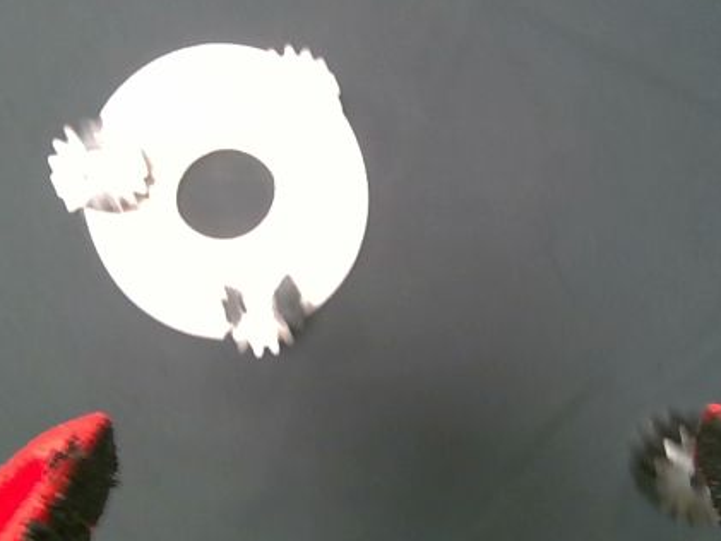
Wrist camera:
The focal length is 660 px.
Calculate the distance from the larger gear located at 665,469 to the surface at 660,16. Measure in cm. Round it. 25 cm
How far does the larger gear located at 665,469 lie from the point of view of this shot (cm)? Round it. 35 cm
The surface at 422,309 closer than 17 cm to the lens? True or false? False
